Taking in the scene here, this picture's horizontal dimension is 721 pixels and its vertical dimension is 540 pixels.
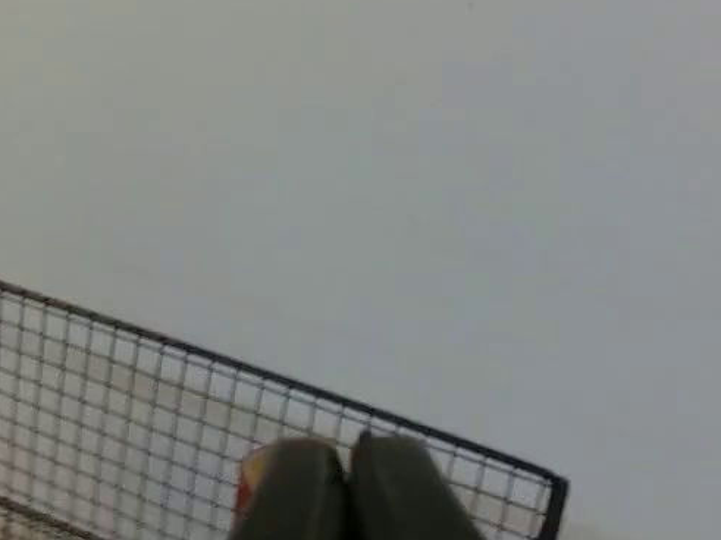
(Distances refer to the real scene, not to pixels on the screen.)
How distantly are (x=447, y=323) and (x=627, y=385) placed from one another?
0.272 ft

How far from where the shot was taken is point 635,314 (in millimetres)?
577

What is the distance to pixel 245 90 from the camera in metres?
0.605

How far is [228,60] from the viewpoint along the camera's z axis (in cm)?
60.3

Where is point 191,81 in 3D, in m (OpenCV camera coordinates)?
(-0.079, -0.088, 0.614)

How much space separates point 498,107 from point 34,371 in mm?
288

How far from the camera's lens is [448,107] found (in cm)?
57.2

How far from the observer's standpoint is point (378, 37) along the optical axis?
57.2 cm

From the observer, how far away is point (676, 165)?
546mm

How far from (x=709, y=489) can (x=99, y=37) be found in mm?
344

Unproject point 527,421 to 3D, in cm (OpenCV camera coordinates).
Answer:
(7.5, 6.8, 61.4)

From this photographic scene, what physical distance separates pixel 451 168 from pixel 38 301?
8.27 inches

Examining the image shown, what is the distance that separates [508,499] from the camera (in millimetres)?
597

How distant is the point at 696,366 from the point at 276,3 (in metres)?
0.238

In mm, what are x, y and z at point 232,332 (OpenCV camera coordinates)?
(-63, 31, 654)

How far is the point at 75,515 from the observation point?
0.719 meters

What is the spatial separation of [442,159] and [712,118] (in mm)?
115

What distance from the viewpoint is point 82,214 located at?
0.663 meters
